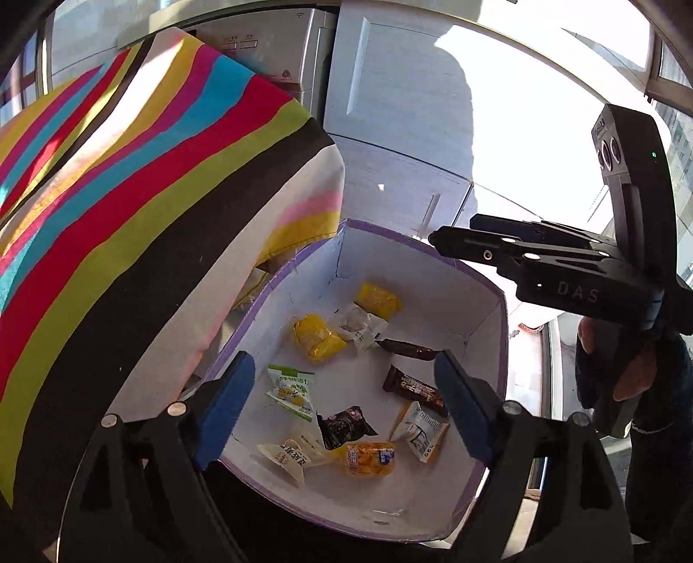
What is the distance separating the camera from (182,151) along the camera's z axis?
19.9cm

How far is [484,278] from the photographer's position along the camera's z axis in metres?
0.318

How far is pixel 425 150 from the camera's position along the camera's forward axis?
0.363m

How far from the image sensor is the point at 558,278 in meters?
0.085

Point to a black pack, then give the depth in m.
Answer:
(344, 427), 0.270 m

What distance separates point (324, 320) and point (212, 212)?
0.241m

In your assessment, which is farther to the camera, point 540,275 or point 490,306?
point 490,306

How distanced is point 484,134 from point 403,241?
20.9 cm

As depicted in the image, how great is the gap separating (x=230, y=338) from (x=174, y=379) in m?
0.069

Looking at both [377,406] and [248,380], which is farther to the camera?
[377,406]

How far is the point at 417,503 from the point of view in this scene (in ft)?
0.722

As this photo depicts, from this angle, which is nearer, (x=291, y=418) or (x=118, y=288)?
(x=118, y=288)

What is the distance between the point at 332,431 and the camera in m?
0.266

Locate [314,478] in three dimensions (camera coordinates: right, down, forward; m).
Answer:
(-0.034, 0.211, 0.232)

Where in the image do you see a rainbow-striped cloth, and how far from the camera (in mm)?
[130, 182], 162 mm

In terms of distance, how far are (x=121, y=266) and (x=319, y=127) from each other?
0.249 m

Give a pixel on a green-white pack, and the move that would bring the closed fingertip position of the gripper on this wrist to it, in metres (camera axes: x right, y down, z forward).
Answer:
(290,390), offset (-0.059, 0.081, 0.141)

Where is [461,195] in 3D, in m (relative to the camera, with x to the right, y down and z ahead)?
(0.190, -0.145, 0.388)

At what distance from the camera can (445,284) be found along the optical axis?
13.78 inches

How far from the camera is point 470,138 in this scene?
1.048ft
